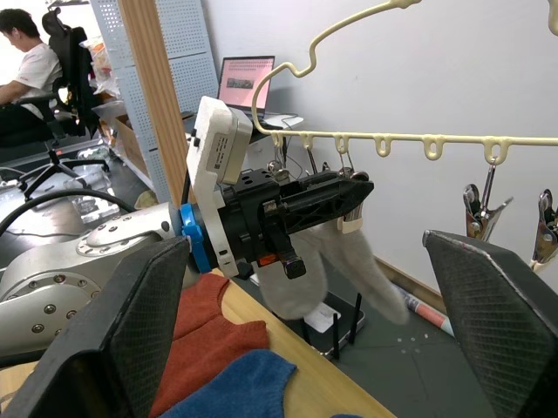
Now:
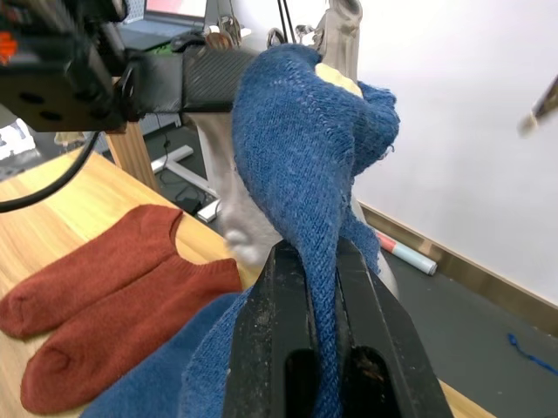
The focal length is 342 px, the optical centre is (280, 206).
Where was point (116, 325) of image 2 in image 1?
[171, 367]
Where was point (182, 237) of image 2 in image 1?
[227, 301]
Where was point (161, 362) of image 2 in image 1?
[201, 400]
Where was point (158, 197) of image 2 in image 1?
hidden
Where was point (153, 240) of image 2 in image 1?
[205, 302]
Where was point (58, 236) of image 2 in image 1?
hidden
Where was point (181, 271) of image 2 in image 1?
[223, 328]
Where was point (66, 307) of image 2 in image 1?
hidden
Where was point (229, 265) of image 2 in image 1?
[260, 326]
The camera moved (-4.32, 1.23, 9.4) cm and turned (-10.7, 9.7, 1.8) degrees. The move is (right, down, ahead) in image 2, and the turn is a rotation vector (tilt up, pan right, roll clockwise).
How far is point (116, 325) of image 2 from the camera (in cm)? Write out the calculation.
Match in image 1: (171, 367)
Lens distortion: small
Corrected for the turn = (171, 367) rotated by (10.7, -9.7, -1.8) degrees = (117, 307)
Parallax in y = 307 − 325 = -18 px
Pixels from centre = 307 − 206 = 101 px
Depth = (focal length × move down − pixels from centre × move ahead) / parallax = (342 × 1.23 − 101 × 9.4) / (-18) = (420.66 − 949.4) / (-18) = -528.74 / (-18) = 29.4 cm
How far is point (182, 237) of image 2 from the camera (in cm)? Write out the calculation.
Match in image 1: (227, 301)
Lens distortion: small
Corrected for the turn = (227, 301) rotated by (10.7, -9.7, -1.8) degrees = (170, 240)
Parallax in x = 170 − 182 = -12 px
Pixels from centre = 170 − 280 = -110 px
Depth = (focal length × move right − pixels from centre × move ahead) / parallax = (342 × (-4.32) − (-110) × 9.4) / (-12) = (-1477.44 − (-1034)) / (-12) = -443.44 / (-12) = 37.0 cm
